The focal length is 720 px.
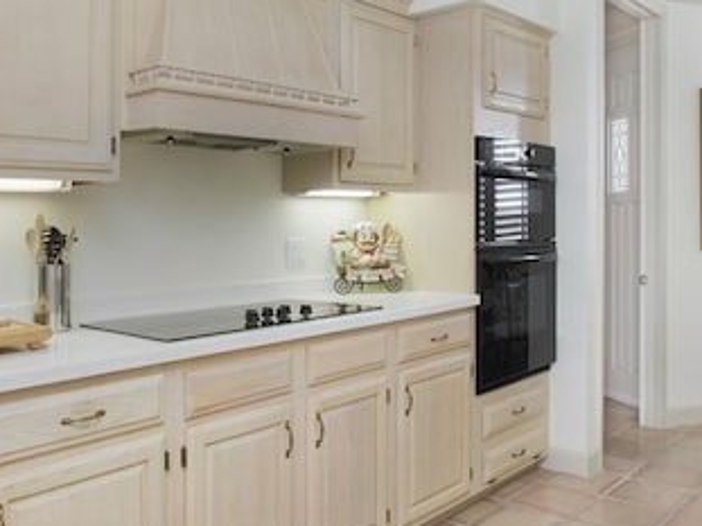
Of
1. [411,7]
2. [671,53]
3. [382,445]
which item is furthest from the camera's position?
[671,53]

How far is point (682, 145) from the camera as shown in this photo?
14.7 feet

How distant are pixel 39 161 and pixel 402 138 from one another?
1.64 m

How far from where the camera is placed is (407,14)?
10.6 feet

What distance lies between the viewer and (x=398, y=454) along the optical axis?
2.79 metres

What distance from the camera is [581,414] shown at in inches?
142

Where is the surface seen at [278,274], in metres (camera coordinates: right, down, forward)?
(-0.31, 0.04, 3.16)

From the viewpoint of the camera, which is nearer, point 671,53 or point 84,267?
point 84,267

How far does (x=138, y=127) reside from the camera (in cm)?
221

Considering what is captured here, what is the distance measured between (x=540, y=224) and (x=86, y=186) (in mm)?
2101

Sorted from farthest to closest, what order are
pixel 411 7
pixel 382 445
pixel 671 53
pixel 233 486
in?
1. pixel 671 53
2. pixel 411 7
3. pixel 382 445
4. pixel 233 486

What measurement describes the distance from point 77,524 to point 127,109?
46.9 inches

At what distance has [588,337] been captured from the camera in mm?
3616

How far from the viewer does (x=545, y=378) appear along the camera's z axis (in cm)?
363

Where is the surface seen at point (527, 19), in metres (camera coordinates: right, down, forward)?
(0.84, -1.16, 3.38)

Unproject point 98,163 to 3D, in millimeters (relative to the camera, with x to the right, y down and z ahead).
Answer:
(-762, -303, 2177)

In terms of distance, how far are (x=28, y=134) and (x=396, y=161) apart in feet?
5.28

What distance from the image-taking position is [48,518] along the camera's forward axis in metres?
1.79

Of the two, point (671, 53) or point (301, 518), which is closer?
point (301, 518)

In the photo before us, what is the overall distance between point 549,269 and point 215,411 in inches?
79.8

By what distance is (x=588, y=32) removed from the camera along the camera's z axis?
356 centimetres

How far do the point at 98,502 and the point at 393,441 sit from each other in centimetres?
120

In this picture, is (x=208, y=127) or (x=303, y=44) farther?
(x=303, y=44)
